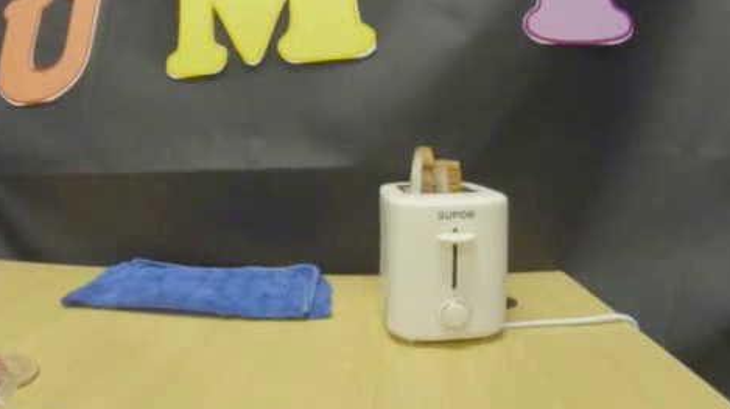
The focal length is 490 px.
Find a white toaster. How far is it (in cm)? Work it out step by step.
Position in the image: (444, 230)
Opposite edges: (380, 262), (506, 262)
Apparent size = 506 − 380 = 126 px
Real size ≈ 12.5 cm
Depth = focal length × real size / apparent size = 490 × 12.5 / 126 = 48.6 cm
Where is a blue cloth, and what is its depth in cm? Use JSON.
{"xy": [139, 285], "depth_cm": 63.3}
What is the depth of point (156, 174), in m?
0.783
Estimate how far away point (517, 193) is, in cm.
64.8
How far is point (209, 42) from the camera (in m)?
0.753
